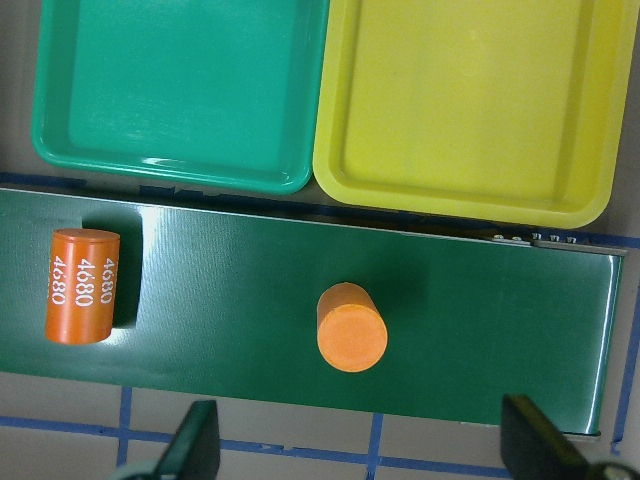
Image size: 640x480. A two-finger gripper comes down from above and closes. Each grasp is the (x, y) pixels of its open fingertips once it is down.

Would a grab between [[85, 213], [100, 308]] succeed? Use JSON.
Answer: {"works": false, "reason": "finger_hits_object"}

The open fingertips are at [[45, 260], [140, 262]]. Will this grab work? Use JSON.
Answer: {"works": true}

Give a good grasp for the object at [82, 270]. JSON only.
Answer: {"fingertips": [[39, 280], [139, 289]]}

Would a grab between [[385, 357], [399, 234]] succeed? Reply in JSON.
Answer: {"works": false, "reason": "slips"}

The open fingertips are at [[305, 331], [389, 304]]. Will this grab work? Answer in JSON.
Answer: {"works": true}

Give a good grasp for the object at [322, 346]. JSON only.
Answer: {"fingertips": [[304, 332], [396, 318]]}

